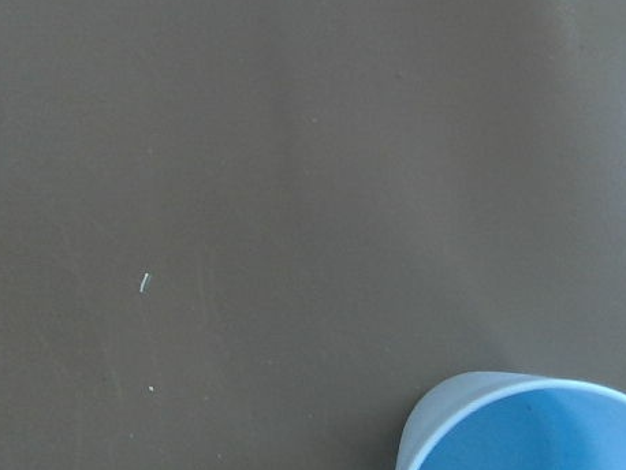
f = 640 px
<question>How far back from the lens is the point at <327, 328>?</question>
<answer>approximately 0.22 meters</answer>
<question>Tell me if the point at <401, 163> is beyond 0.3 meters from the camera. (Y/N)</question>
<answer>N</answer>
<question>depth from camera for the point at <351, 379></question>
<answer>approximately 0.22 meters</answer>
